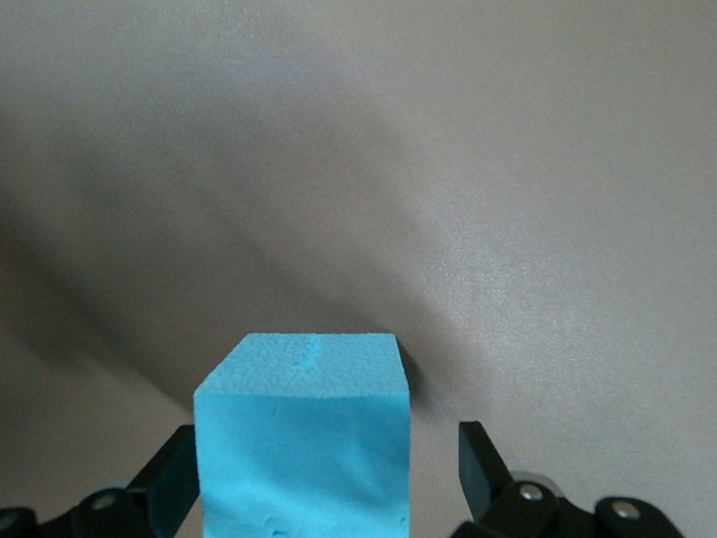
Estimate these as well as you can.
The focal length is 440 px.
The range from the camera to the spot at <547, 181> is 0.16 m.
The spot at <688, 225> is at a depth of 0.16 m.
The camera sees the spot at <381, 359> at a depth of 0.14 m.
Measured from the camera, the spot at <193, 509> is 0.18 m away.
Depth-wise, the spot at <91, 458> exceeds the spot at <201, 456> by 0.06 m.
